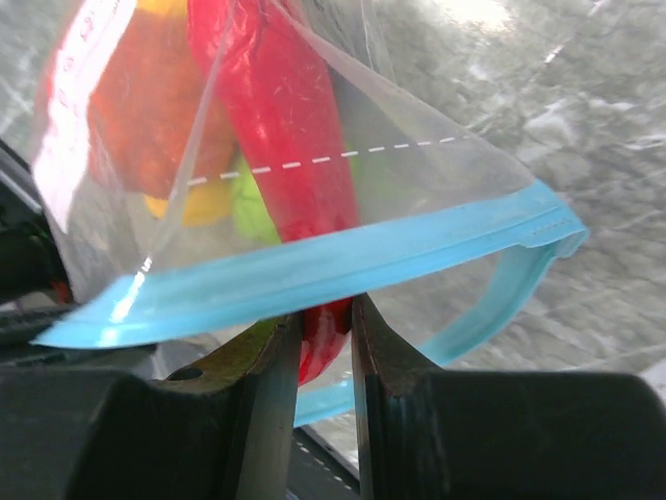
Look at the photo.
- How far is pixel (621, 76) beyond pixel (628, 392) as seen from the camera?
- ~15.8 cm
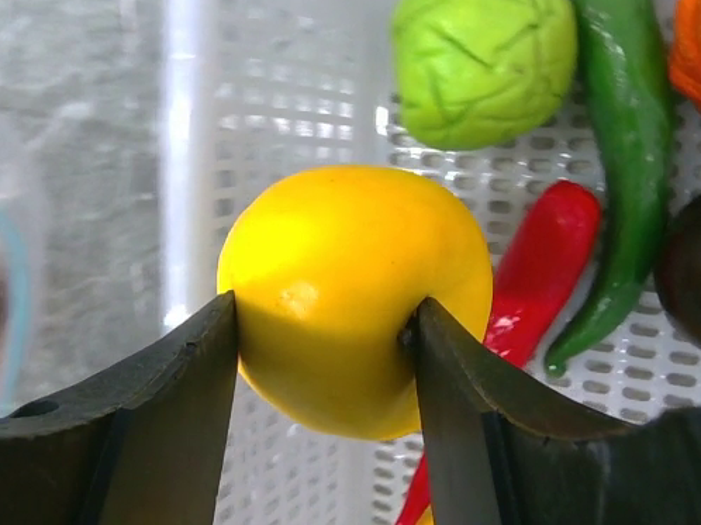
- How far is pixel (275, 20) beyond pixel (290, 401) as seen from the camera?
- ~6.1 cm
